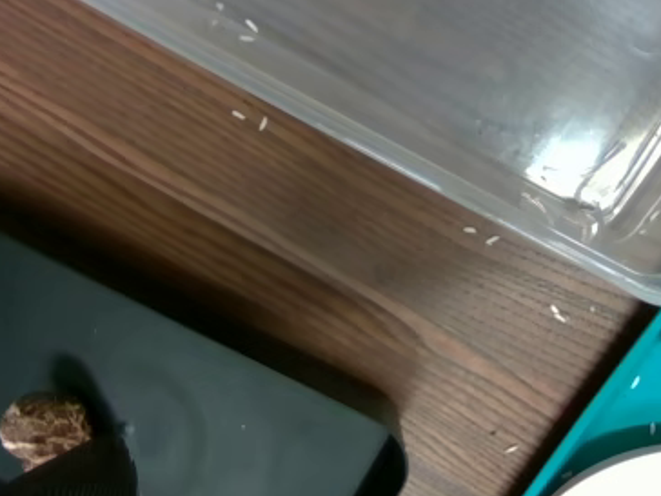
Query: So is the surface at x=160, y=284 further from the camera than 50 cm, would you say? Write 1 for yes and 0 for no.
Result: 0
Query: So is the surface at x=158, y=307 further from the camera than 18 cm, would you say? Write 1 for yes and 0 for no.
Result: 1
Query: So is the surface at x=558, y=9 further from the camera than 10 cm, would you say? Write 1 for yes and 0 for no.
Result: 1
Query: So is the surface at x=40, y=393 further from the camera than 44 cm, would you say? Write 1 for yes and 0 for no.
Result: 0
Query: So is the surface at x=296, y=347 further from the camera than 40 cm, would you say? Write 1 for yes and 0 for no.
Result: 0
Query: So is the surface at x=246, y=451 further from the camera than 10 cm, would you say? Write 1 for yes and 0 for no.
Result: 1
